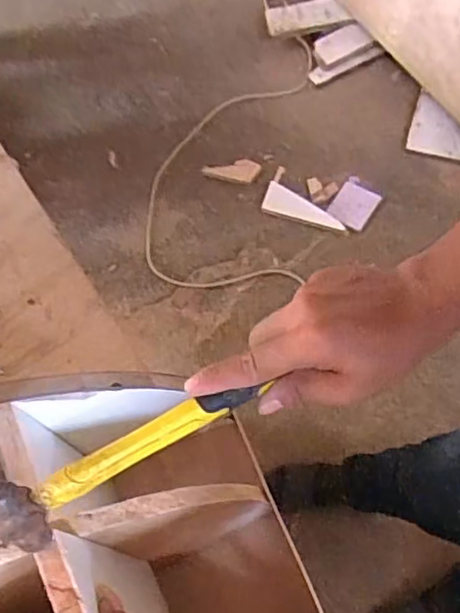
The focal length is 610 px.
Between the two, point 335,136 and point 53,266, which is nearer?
point 53,266

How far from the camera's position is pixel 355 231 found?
1.728 metres

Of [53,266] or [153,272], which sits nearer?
[53,266]

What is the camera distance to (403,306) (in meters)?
0.386

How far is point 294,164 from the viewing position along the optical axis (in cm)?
180.9

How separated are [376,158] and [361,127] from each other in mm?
96

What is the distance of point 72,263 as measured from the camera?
0.880 m

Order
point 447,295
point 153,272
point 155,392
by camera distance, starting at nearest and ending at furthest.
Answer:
1. point 447,295
2. point 155,392
3. point 153,272

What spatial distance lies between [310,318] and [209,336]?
128.5cm

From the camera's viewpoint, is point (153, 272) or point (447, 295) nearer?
point (447, 295)

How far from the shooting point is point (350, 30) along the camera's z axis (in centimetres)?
192.9

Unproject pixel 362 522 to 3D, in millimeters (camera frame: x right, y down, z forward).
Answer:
(302, 494, 1313)

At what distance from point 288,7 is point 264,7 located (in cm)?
6.9

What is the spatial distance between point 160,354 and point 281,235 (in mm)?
468

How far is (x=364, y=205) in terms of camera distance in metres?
1.744

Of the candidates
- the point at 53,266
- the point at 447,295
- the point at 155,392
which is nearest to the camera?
the point at 447,295

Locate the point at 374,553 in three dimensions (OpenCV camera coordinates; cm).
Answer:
(33.2, 56.6, 130.3)

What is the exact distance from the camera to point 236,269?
1.710 m

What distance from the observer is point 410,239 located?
1729mm

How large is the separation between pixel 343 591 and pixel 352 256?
0.897 m

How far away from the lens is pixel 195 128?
1.909m

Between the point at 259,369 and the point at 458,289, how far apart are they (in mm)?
136

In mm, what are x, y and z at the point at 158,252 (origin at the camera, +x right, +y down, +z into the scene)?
(-184, -126, 1744)
